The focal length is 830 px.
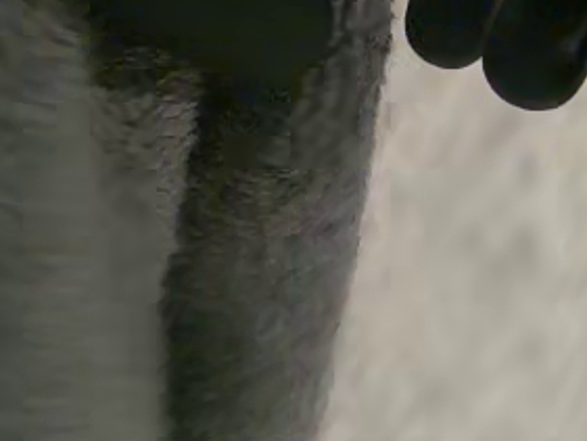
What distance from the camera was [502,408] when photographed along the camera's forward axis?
50.7 centimetres

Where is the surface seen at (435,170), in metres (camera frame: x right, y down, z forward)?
(0.095, -0.033, 0.546)

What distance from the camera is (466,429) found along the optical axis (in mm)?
512

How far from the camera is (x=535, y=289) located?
0.512 metres

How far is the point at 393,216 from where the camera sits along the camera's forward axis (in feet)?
1.803

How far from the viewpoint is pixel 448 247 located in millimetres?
534

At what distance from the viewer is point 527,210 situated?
1.711 feet

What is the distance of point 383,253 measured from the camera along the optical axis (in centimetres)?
54.7

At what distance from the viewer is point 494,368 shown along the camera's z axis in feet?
1.682

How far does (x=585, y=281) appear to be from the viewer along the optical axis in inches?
19.84
